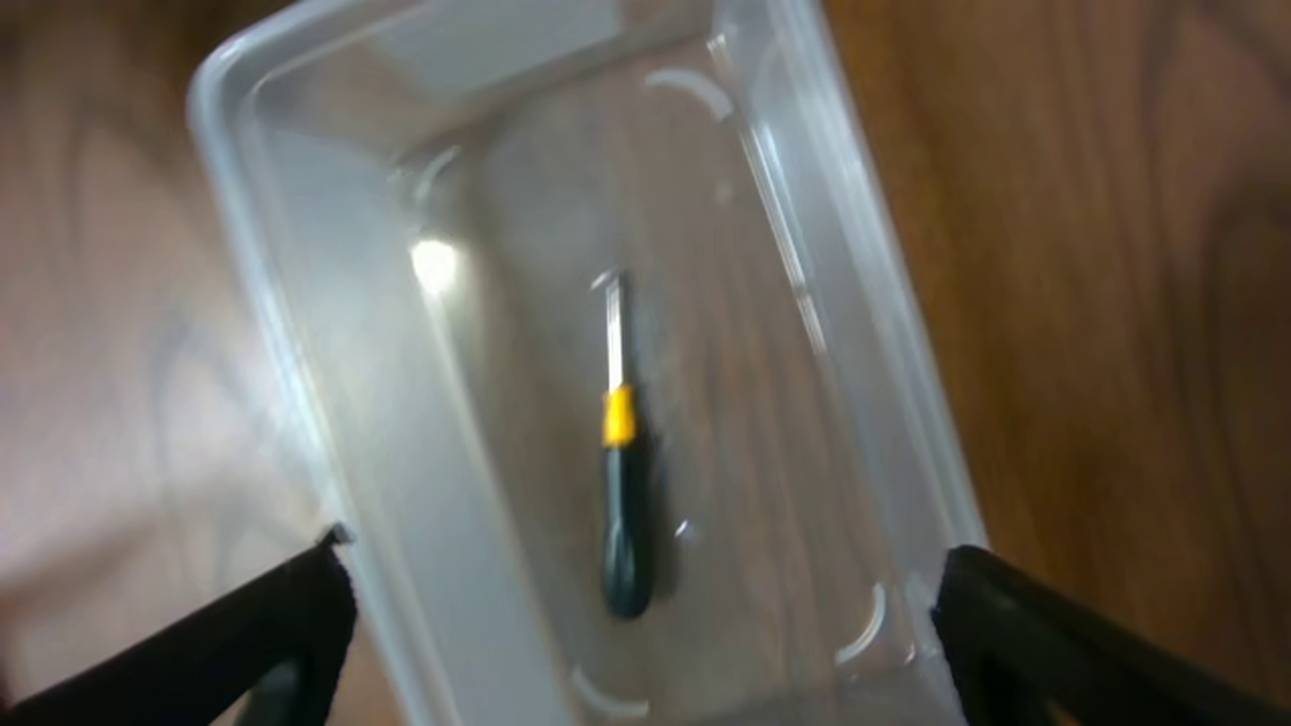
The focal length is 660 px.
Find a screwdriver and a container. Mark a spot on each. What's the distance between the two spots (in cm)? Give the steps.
Screwdriver: pixel (630, 563), depth ~ 28.0 cm
Container: pixel (473, 152), depth ~ 29.0 cm
Gap across the image ~ 19.3 cm
Depth gap = 29.0 - 28.0 = 1.0 cm
Straight-line distance = sqrt(gap across the image**2 + depth gap**2) = sqrt(19.3**2 + 1.0**2) = 19.3 cm
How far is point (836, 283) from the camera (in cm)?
28.0
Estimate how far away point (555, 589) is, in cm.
30.4
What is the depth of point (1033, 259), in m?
0.273
